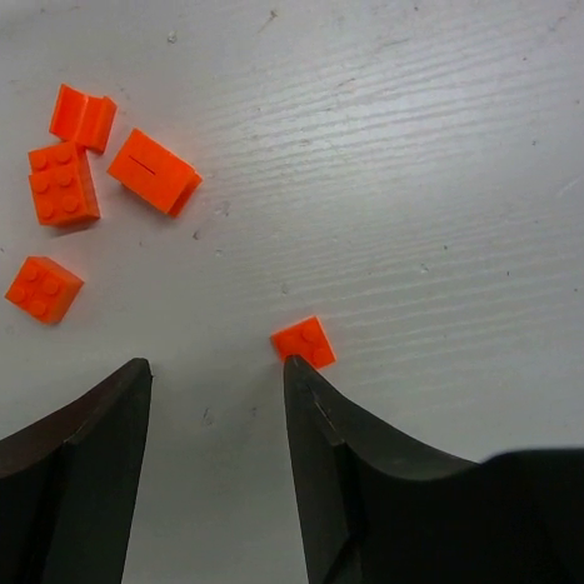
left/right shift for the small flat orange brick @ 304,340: right by 2.8 cm
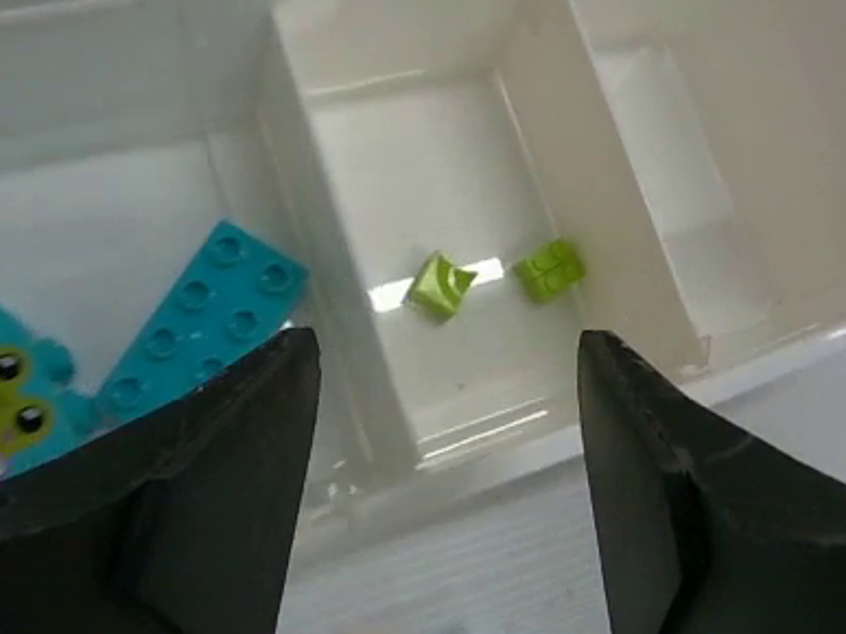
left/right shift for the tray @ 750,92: right by 10.1 cm
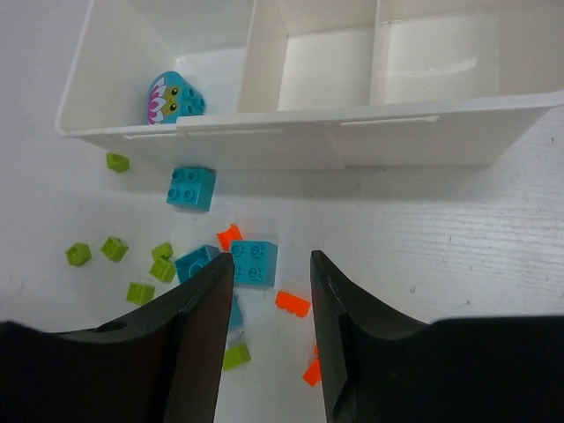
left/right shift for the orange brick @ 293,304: right by 1.2 cm
